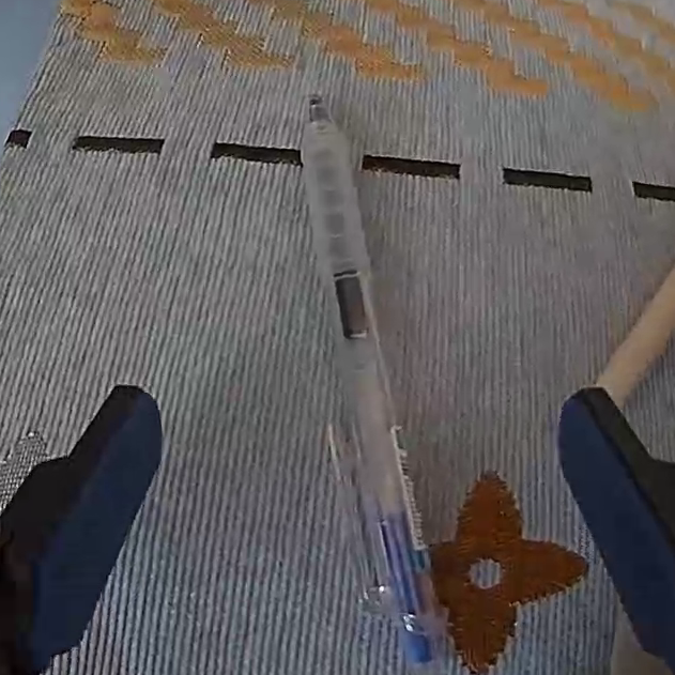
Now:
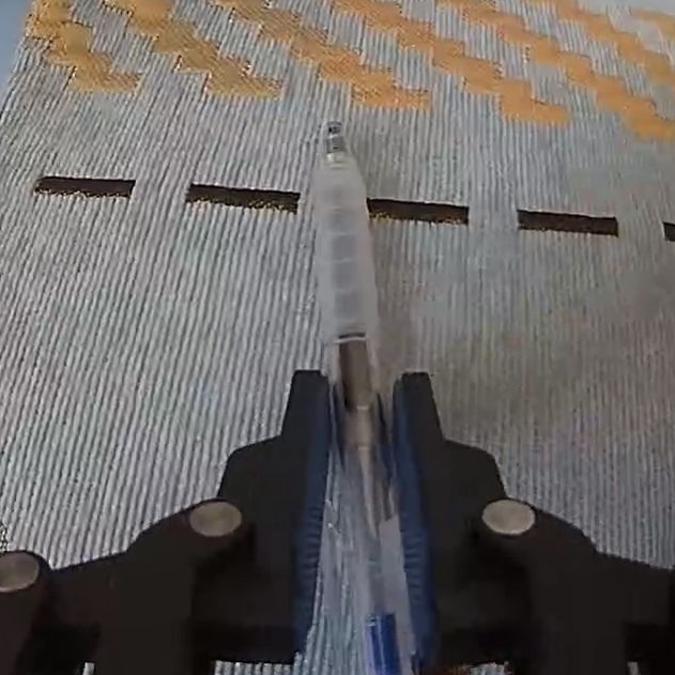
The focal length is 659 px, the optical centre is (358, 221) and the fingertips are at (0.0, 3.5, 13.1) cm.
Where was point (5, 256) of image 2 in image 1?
[46, 203]
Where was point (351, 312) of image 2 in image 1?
[342, 253]
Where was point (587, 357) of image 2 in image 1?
[566, 291]
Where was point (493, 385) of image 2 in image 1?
[484, 312]
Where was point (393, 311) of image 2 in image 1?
[395, 250]
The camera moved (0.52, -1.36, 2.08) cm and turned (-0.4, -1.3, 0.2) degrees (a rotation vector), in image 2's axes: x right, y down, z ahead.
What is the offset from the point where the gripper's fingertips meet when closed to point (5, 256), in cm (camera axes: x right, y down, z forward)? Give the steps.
Match in image 1: (46, 203)
Lens distortion: too large to triangulate
Estimated depth: about 14.0 cm
Right of the camera: about -8.4 cm
Down from the camera: about 0.8 cm
Offset = (right, down, depth) - fingertips = (-8.4, 0.8, 14.0) - (0.0, 3.5, 13.1) = (-8.4, -2.7, 0.9) cm
Between the fingers? no
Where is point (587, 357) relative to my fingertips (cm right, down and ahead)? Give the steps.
Match in image 1: (566, 291)
Lens distortion: large, but it mostly cancels out here
With the camera's turn undone = (566, 291) rotated by (0.4, 1.3, -0.2) degrees = (583, 286)
Shift in y = 286 - 357 = -71 px
Pixels from centre = 286 - 221 = 65 px
Depth = (focal length * move down - pixels from centre * move ahead) / shift = (659 * (-1.36) - 65 * 2.08) / (-71) = (-896.24 - 135.2) / (-71) = -1031.44 / (-71) = 14.5 cm
Right of the camera: about 5.4 cm
Down from the camera: about 3.2 cm
Offset = (right, down, depth) - fingertips = (5.4, 3.2, 14.5) - (0.0, 3.5, 13.1) = (5.4, -0.3, 1.4) cm
Between the fingers? no
